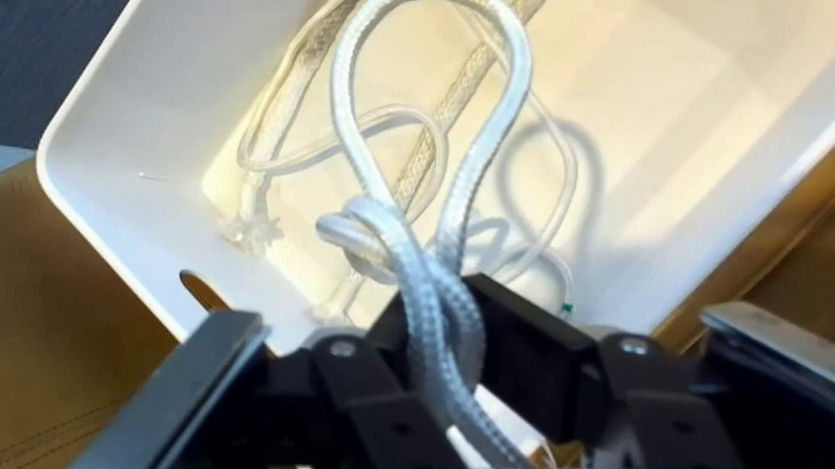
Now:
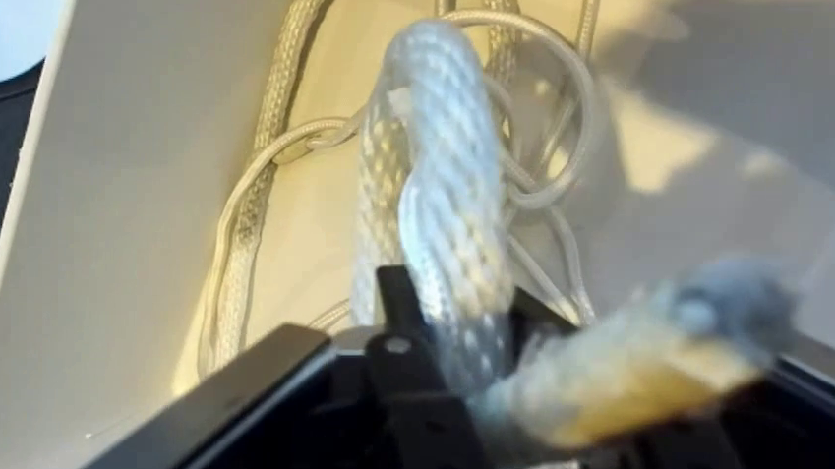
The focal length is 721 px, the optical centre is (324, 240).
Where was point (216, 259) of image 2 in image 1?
[278, 73]
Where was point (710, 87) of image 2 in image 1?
[702, 6]
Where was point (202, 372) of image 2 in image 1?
[237, 165]
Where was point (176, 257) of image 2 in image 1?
[252, 52]
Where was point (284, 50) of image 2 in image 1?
out of view
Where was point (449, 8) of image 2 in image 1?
out of view
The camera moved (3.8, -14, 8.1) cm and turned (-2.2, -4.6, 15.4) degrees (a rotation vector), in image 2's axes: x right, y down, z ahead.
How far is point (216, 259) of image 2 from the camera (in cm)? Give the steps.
In image 1: (278, 73)
Lens distortion: small
Corrected for the turn = (278, 73) rotated by (2.2, 4.6, -15.4) degrees = (289, 55)
Shift in y = 55 − 259 = -204 px
Pixels from centre = 55 − 240 = -185 px
Depth = (focal length × move down − pixels from centre × move ahead) / shift = (721 × (-14) − (-185) × 8.1) / (-204) = (-10094 − (-1498.5)) / (-204) = -8595.5 / (-204) = 42.1 cm
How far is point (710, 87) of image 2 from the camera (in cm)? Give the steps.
In image 1: (702, 6)
Lens distortion: small
Corrected for the turn = (702, 6) rotated by (2.2, 4.6, -15.4) degrees = (700, -142)
Shift in y = -142 − 87 = -229 px
Pixels from centre = -142 − 240 = -382 px
Depth = (focal length × move down − pixels from centre × move ahead) / shift = (721 × (-14) − (-382) × 8.1) / (-229) = (-10094 − (-3094.2)) / (-229) = -6999.8 / (-229) = 30.6 cm
